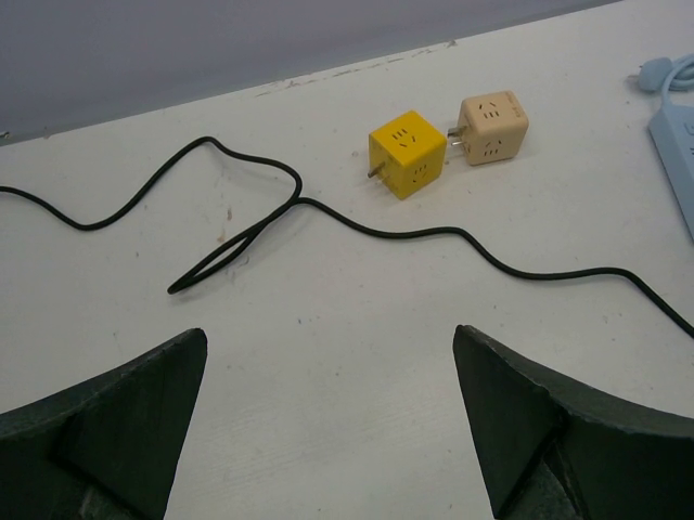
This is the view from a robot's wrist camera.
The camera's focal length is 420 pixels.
In camera coordinates, the beige plug has a depth of forty-four centimetres.
To line up with the beige plug, the gripper must shift right.
The axial distance from the jaws to the yellow cube at pixel (406, 148) is twenty-nine centimetres.
With the gripper as reference, the yellow cube at pixel (406, 148) sits to the right.
